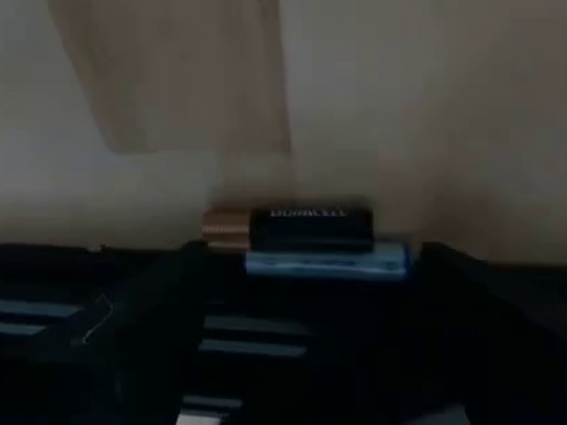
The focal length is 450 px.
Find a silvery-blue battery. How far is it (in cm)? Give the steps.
Pixel: (383, 266)
Opposite edges: (245, 262), (410, 262)
Size in pixels = 410 - 245 = 165 px
True size: about 4.0 cm
Depth = focal length * true size / size in pixels = 450 * 4.0 / 165 = 10.9 cm
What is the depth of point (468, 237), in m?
0.112
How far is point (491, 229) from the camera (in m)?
0.109
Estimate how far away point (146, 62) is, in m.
0.092
